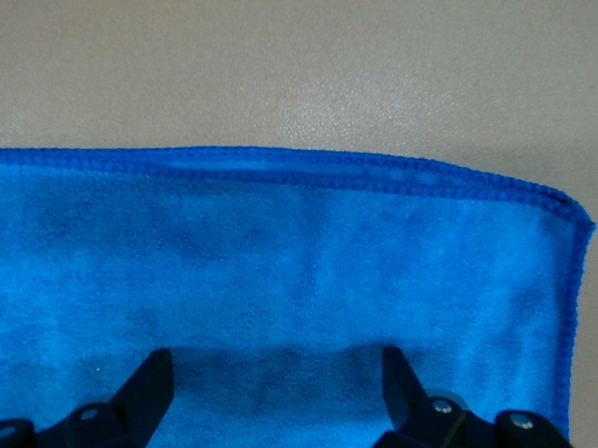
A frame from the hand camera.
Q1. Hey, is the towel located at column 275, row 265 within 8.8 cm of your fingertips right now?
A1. yep

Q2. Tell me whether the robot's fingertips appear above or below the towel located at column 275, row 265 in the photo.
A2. below

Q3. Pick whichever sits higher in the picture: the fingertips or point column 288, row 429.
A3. the fingertips

